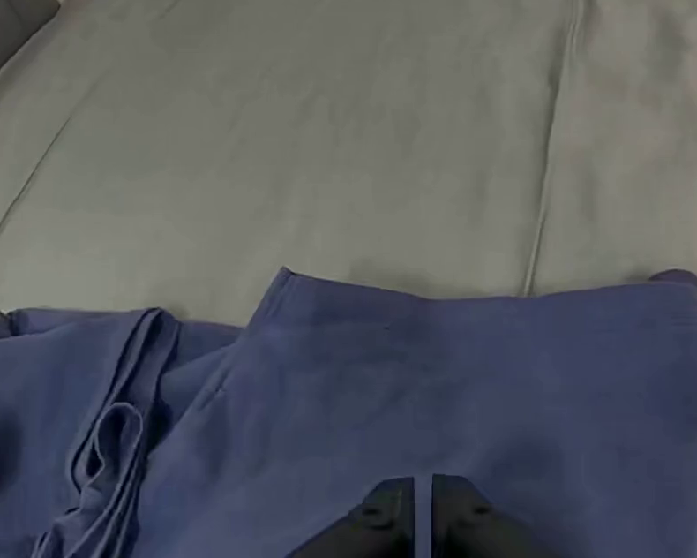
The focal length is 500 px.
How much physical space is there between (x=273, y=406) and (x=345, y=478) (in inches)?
1.82

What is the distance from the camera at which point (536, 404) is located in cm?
17.2

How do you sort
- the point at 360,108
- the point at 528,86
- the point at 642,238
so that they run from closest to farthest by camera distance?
the point at 642,238 < the point at 528,86 < the point at 360,108

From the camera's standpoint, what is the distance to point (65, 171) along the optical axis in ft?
1.382

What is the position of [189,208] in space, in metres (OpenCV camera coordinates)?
(-0.103, -0.044, 0.312)

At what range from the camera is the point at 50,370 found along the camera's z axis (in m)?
0.238

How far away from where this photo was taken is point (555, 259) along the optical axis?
20.2 centimetres

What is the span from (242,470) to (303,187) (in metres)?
0.156

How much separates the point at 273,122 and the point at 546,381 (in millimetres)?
246

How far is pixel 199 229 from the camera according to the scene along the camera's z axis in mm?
297

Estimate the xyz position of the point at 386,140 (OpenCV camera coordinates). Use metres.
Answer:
(0.021, -0.079, 0.279)

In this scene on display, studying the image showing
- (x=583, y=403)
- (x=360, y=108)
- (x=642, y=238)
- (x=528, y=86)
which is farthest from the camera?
(x=360, y=108)

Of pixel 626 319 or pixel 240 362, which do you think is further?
pixel 240 362

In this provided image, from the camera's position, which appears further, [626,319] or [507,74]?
[507,74]

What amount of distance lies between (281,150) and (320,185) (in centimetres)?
4.9

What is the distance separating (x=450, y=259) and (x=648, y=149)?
116 millimetres

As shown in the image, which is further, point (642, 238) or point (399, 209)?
point (399, 209)

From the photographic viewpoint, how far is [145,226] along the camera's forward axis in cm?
32.0

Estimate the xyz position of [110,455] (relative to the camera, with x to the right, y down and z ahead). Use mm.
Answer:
(-115, 82, 215)

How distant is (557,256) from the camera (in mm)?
202

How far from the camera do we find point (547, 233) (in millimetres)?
210

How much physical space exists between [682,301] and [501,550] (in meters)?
0.138

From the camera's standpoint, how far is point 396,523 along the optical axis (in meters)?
0.088
